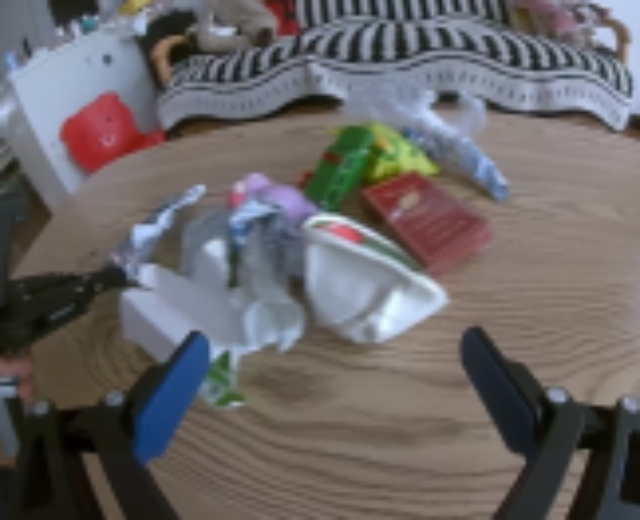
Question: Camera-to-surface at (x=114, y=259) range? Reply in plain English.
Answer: Maybe 25.5 centimetres.

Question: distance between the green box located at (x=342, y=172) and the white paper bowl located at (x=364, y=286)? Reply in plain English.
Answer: Around 12.1 centimetres.

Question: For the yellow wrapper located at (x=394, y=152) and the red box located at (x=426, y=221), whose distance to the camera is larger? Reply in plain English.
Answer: The yellow wrapper is farther.

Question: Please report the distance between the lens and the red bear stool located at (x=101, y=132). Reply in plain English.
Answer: Approximately 94.5 centimetres.

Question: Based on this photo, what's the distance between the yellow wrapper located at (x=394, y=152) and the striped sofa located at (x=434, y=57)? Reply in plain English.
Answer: I'd say 63.0 centimetres.

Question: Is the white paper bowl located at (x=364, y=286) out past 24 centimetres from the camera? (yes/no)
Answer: no

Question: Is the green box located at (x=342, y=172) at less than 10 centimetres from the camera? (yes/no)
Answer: no

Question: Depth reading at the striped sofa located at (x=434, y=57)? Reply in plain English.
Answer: Estimated at 63.1 centimetres.

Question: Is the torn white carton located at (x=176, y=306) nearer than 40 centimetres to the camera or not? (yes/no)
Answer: yes

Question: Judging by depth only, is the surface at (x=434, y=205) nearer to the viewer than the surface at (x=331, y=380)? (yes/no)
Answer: no

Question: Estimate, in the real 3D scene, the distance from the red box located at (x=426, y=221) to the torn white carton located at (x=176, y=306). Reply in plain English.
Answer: It comes to 17.7 centimetres.

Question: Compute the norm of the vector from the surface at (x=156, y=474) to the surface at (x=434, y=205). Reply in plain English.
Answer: Close to 27.3 centimetres.

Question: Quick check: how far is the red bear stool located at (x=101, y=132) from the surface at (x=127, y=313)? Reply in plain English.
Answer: 122.7 centimetres or so.

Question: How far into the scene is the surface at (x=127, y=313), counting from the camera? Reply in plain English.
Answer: Roughly 18.0 centimetres from the viewpoint.

